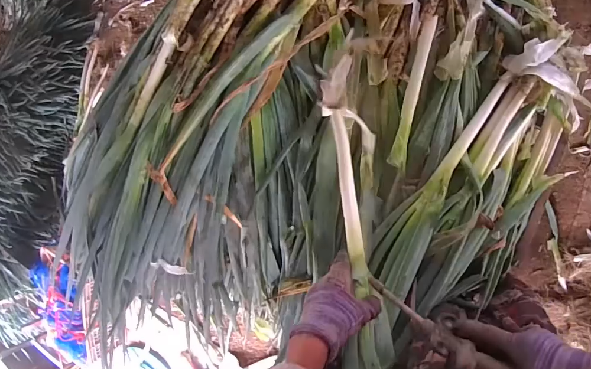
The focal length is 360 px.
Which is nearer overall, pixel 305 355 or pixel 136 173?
pixel 305 355

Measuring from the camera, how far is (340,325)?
1.198 ft

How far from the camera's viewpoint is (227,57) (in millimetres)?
601

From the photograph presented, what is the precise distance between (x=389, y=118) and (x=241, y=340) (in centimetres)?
114.6

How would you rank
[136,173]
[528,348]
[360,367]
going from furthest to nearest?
1. [136,173]
2. [360,367]
3. [528,348]

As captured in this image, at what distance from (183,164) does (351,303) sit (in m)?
0.395

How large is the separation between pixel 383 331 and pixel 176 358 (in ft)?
4.527

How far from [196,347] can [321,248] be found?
1.146 metres

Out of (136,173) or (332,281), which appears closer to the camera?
(332,281)

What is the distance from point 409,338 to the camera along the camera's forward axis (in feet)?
1.719

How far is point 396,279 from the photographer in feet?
1.784

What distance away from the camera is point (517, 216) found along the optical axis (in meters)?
0.648

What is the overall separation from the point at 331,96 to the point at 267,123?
0.137m

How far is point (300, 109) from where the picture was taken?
0.674 metres

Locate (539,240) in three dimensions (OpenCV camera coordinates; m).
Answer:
(0.861, 0.209, 1.075)

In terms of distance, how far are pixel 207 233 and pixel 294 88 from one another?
315 millimetres

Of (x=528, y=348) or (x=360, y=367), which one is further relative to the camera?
(x=360, y=367)

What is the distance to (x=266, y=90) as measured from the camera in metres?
0.629

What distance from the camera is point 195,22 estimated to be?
1.997ft

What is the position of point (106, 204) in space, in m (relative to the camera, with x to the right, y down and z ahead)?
(-0.382, 0.041, 0.656)

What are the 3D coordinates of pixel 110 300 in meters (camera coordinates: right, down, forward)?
(-0.416, 0.247, 0.694)

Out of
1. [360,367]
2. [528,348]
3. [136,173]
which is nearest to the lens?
[528,348]

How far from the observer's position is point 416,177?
620mm
